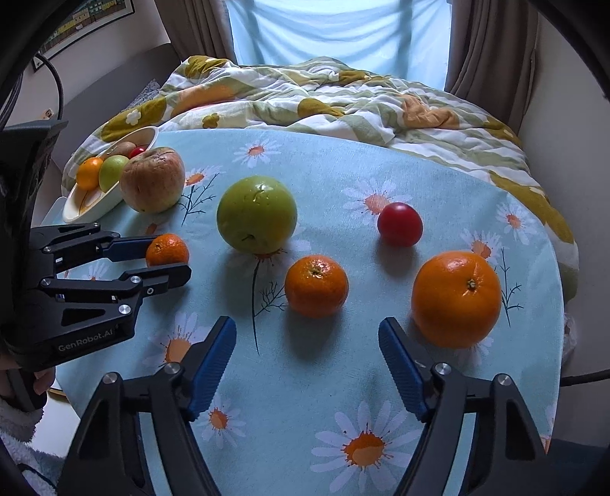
**Quick one: the spot at pixel x=197, y=142 nearer the lens than the spot at pixel x=250, y=274? Return a boolean.**
false

**Quick one: the spot at pixel x=305, y=171 nearer the lens than the spot at pixel x=363, y=84? Return a boolean.**
true

**Quick one: the spot at pixel x=260, y=375 nearer the lens than the spot at pixel x=403, y=110? Return a boolean.**
true

